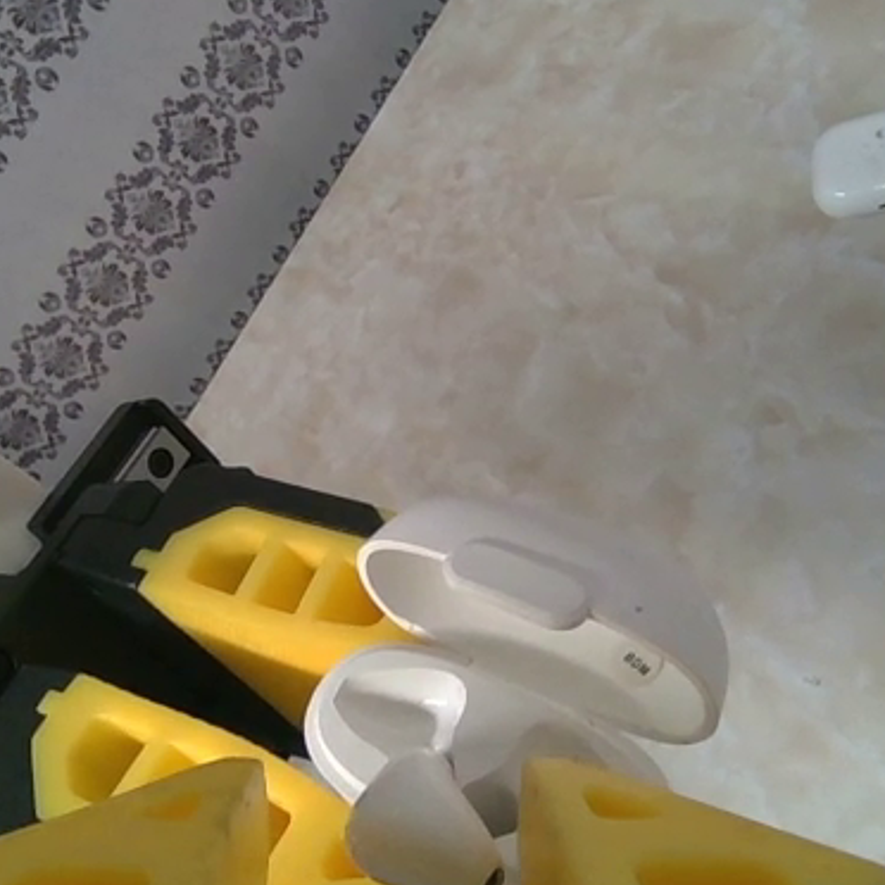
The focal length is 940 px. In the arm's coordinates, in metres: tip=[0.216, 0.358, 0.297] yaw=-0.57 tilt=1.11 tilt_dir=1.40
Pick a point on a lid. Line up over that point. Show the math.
Lid: at (586, 617)
Where the gripper would land: (419, 809)
Error right in the picture ≈ 0.017 m
Error up in the picture ≈ 0.020 m
Picture right, in the arm's axes = (cos(yaw), sin(yaw)) = (cos(-0.57), sin(-0.57)) = (0.842, -0.540)
Picture up, in the arm's axes = (-sin(yaw), cos(yaw)) = (0.540, 0.842)
Move = error right × picture right + error up × picture up = 0.017 × (0.842, -0.540) + 0.020 × (0.540, 0.842) = (0.025, 0.008) m
Goal = tip + move = (0.216, 0.358) + (0.025, 0.008) = (0.241, 0.366) m
Length of the move = √(0.025² + 0.008²) = 0.026 m
Already lined up (within 0.02 m)? 0.026 ≥ 0.02, so no
